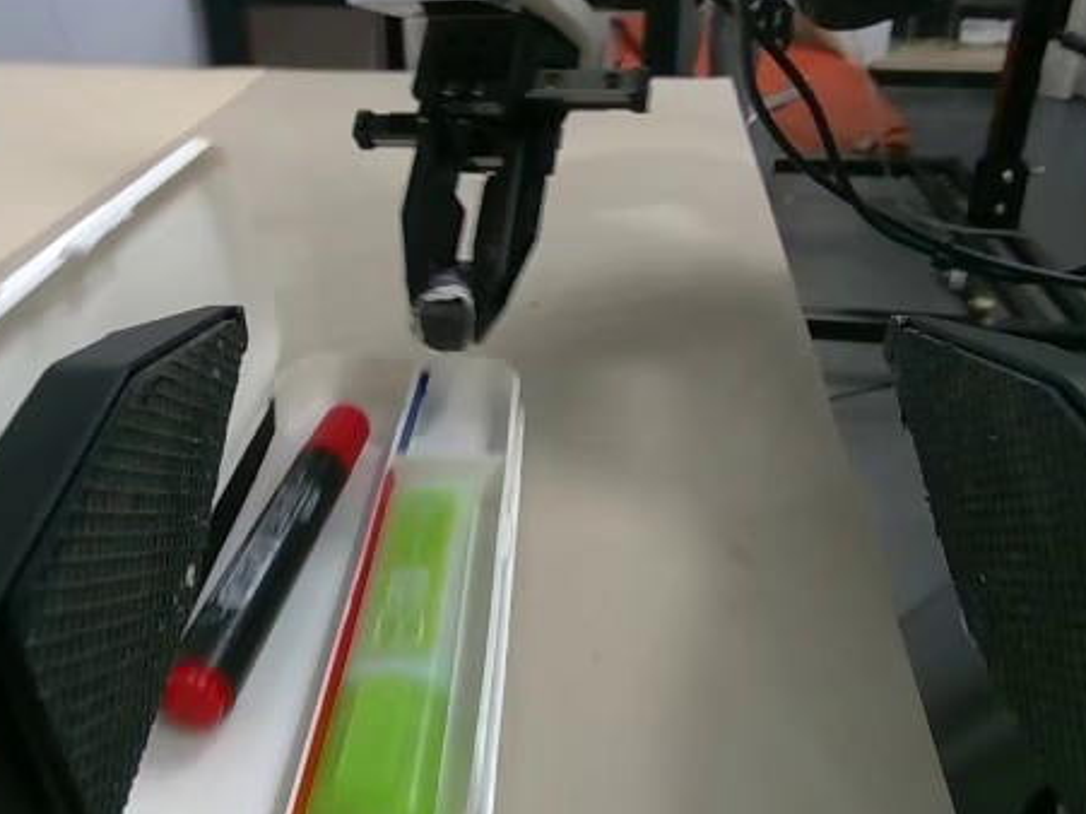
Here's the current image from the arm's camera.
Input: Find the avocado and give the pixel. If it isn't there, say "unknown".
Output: unknown
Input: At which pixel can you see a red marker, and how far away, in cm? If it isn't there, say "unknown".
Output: (268, 545), 26.4 centimeters
